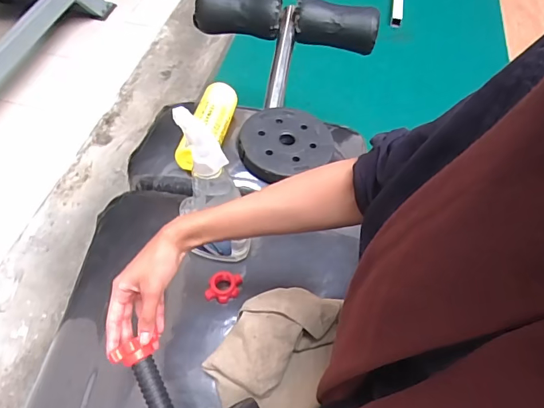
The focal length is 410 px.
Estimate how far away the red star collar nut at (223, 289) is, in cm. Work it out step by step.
Endpoints: (208, 284), (239, 291)
Physical span ~ 4.5 cm
Span in the image = sqrt((239 - 208)**2 + (291 - 284)**2) = 32 px
Distance = focal length * physical span / span in the image = 410 * 4.5 / 32 = 57.7 cm
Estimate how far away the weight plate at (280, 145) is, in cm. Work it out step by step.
Endpoints: (237, 146), (335, 146)
Physical span ~ 18.4 cm
Span in the image = 335 - 237 = 98 px
Distance = focal length * physical span / span in the image = 410 * 18.4 / 98 = 77.0 cm
